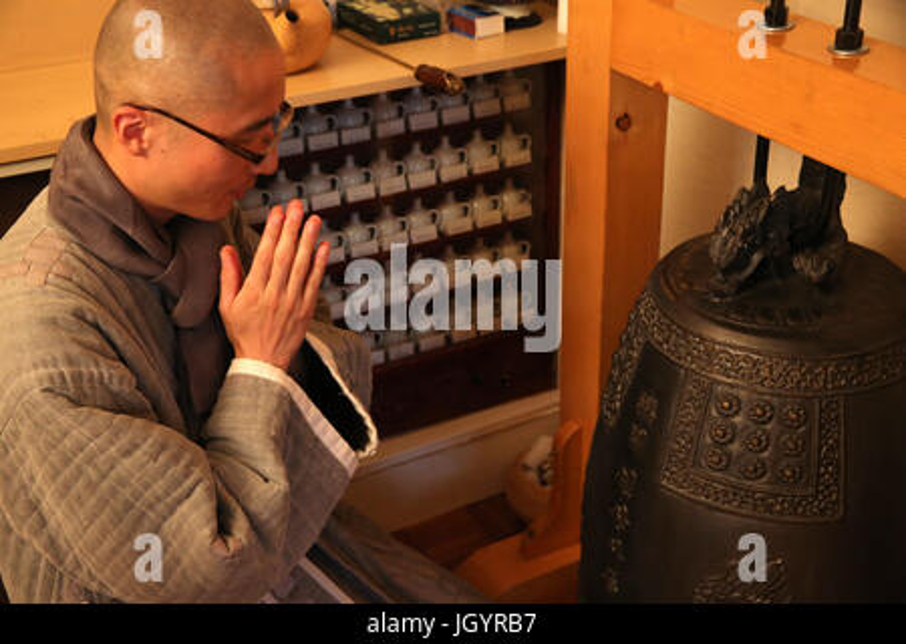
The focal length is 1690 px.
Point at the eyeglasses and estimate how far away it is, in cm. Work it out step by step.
Position in the image: (228, 145)
Endpoints: (125, 103), (278, 137)
Size in the image = sqrt((278 - 125)**2 + (137 - 103)**2) = 157 px
Physical size ~ 15.0 cm
Distance from the camera = focal length * physical size / size in the image = 1690 * 15.0 / 157 = 161.5 cm
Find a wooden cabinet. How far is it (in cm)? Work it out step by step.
Position in the image: (536, 226)
Endpoints: (443, 419), (456, 37)
Size in the image = sqrt((456 - 443)**2 + (419 - 37)**2) = 382 px
Physical size ~ 51.7 cm
Distance from the camera = focal length * physical size / size in the image = 1690 * 51.7 / 382 = 228.7 cm
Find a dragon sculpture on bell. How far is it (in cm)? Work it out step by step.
Position in the image: (782, 232)
Endpoints: (711, 284), (844, 190)
Size in the image = sqrt((844 - 711)**2 + (284 - 190)**2) = 163 px
Physical size ~ 15.7 cm
Distance from the camera = focal length * physical size / size in the image = 1690 * 15.7 / 163 = 162.8 cm
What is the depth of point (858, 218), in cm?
186.8
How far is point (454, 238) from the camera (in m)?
2.27
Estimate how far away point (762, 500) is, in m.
1.59
